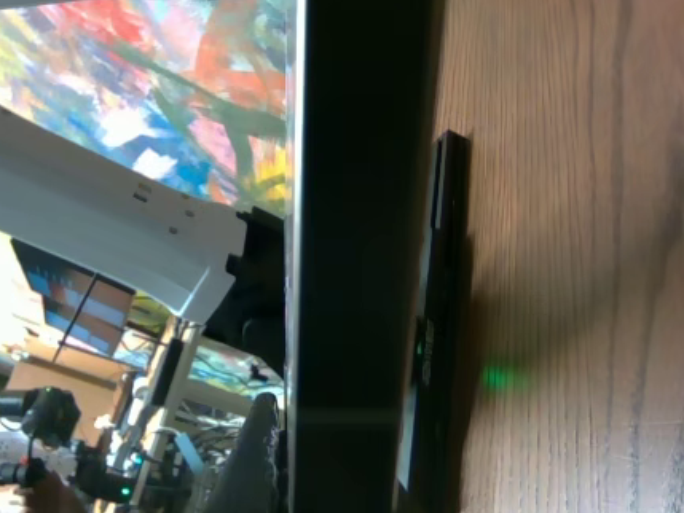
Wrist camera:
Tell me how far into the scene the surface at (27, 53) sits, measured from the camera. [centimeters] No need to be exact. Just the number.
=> 99
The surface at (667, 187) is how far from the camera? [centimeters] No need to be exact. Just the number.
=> 27
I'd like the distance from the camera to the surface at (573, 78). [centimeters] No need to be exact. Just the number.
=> 36
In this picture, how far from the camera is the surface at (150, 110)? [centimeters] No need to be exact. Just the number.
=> 108
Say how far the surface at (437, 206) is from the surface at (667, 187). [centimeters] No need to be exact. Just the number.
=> 18
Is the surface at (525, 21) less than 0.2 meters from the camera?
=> no
